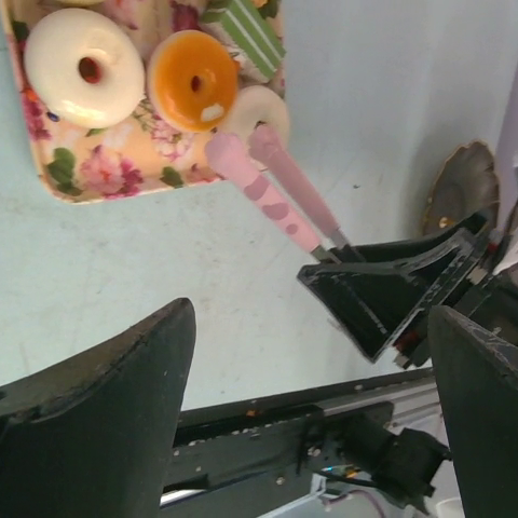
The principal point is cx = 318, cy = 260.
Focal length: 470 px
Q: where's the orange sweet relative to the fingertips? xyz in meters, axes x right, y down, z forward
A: (-0.087, -0.149, 0.179)
